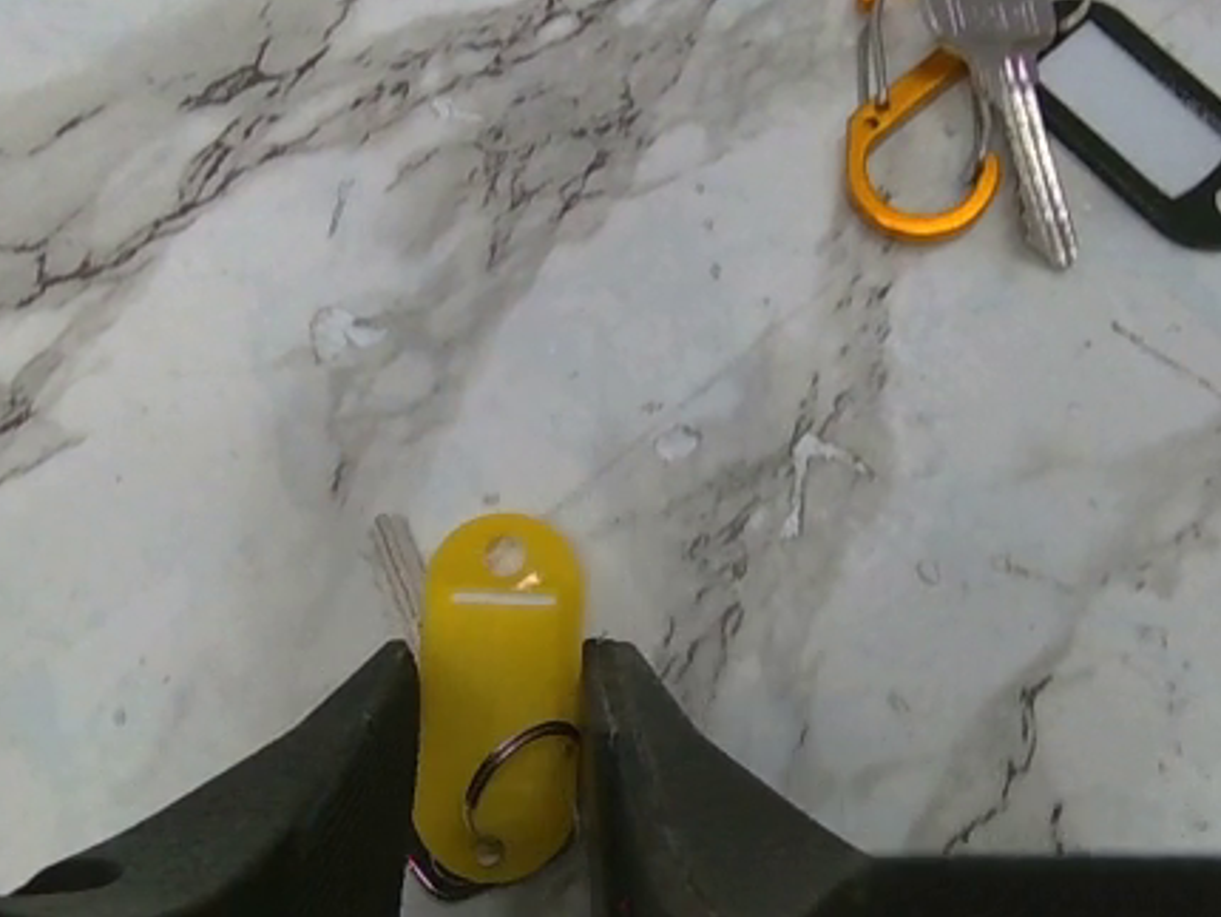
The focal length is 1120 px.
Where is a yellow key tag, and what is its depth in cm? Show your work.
Pixel: (504, 583)
Endpoints: (493, 881), (505, 515)
Size in the image = sqrt((505 - 493)^2 + (881 - 515)^2) = 366 px
True size: about 4.9 cm
Distance from the camera = focal length * true size / size in the image = 1120 * 4.9 / 366 = 15.0 cm
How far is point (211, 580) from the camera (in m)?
0.16
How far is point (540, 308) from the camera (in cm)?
16.7
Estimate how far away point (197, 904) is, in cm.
6.3
